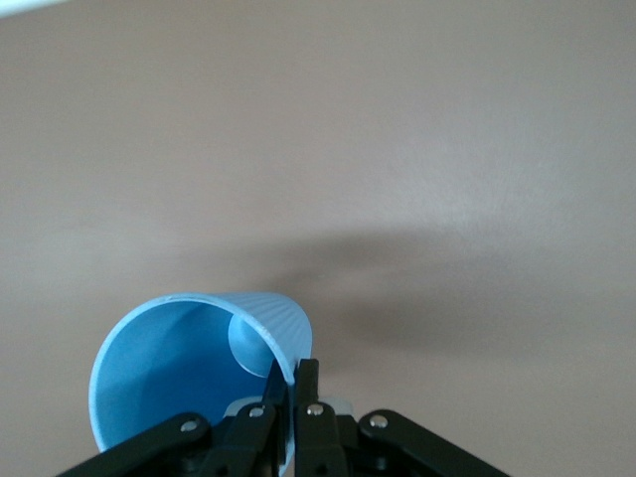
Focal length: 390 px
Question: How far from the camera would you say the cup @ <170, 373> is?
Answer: 185 mm

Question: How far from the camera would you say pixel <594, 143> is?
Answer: 268 mm

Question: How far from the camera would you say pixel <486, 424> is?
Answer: 292 mm

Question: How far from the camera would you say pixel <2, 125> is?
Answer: 375 mm

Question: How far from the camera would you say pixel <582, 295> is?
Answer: 274 mm

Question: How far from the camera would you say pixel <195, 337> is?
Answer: 207 mm

